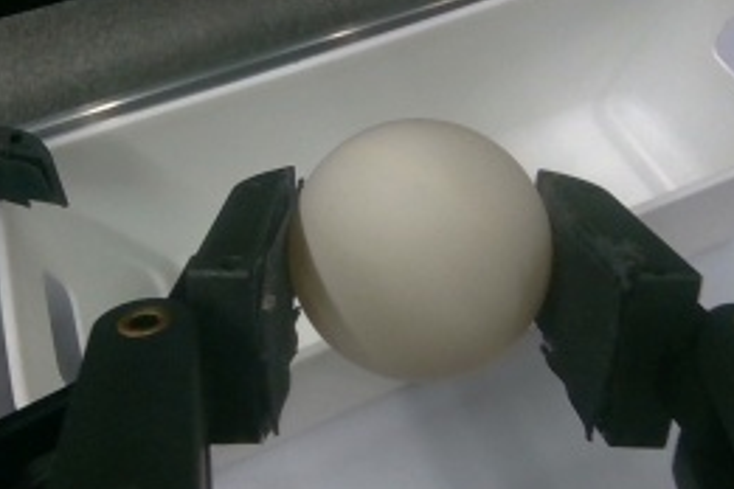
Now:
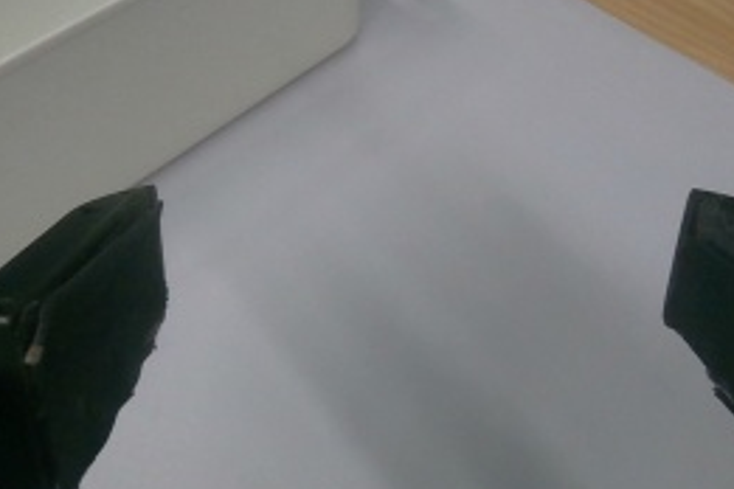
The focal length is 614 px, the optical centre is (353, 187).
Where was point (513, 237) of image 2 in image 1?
out of view
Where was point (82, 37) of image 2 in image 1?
hidden
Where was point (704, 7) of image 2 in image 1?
out of view
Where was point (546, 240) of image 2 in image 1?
out of view
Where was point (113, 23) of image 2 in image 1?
hidden
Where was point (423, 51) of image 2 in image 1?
out of view
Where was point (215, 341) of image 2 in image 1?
out of view
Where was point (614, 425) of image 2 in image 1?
out of view
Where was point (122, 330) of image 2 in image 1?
on the gripper
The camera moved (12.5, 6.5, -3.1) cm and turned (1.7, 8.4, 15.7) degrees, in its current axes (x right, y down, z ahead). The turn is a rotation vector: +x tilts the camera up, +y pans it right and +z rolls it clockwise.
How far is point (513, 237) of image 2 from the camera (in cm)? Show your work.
Same point in image 1: out of view, so can't triangulate
Depth by eye: about 25.5 cm
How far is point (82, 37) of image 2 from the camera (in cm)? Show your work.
Same point in image 1: hidden, so can't triangulate
Depth by eye: about 20.8 cm
